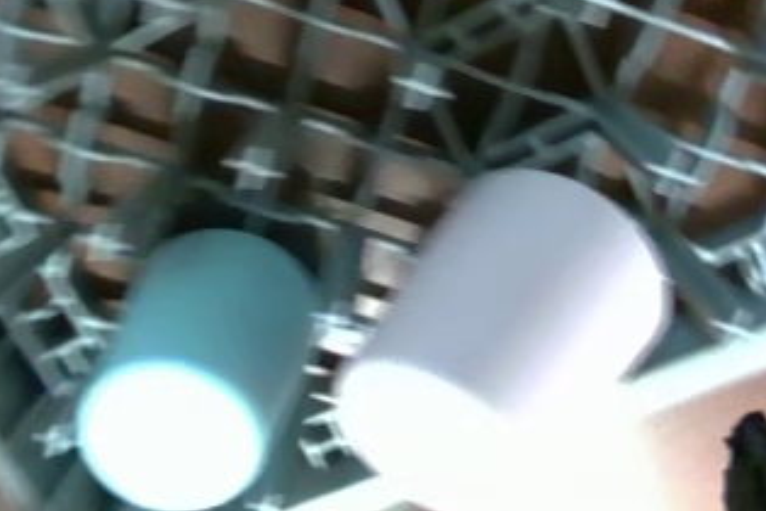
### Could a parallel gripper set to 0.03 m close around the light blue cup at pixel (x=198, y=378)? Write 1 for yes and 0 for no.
0

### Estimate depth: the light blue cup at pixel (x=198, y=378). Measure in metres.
0.234

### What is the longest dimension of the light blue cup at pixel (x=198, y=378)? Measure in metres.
0.103

